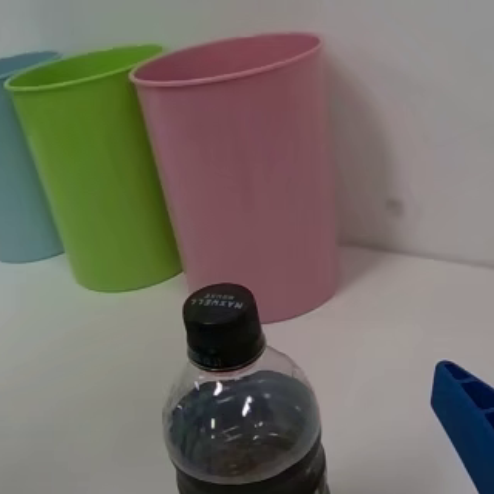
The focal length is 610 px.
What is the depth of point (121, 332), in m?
0.56
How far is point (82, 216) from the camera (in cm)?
59.8
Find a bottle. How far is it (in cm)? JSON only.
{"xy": [249, 473], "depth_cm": 23.9}
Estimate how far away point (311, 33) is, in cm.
52.7
